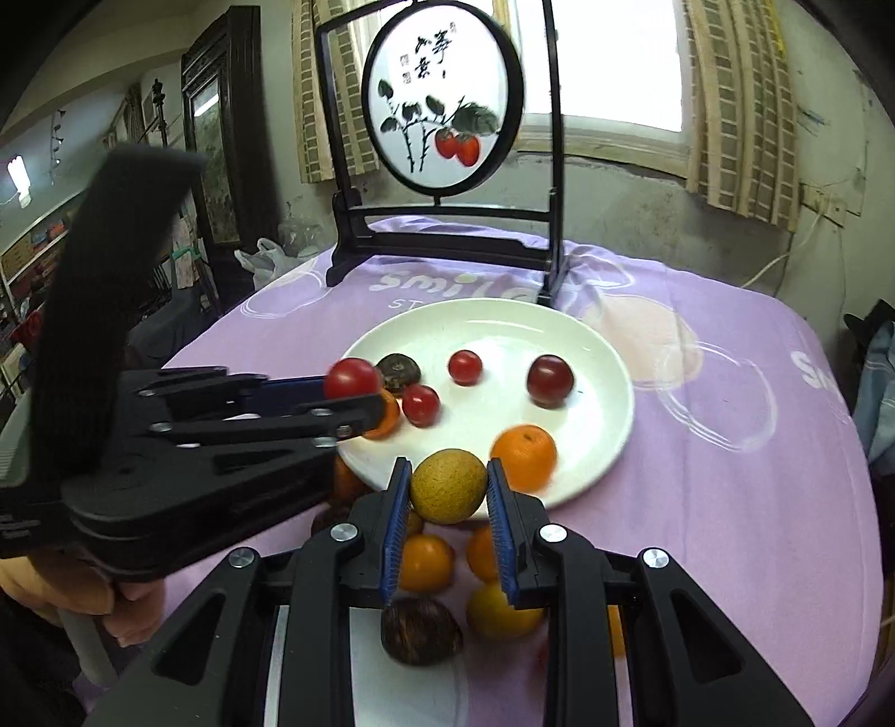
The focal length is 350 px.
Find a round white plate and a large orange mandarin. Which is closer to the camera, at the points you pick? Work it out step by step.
Round white plate: pixel (508, 334), depth: about 35.4 cm
Large orange mandarin: pixel (526, 450), depth: about 20.8 cm
Comparison: 20.8 < 35.4
Answer: large orange mandarin
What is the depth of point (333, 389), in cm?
16.1
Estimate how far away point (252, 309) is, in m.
0.466
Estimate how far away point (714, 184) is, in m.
0.497
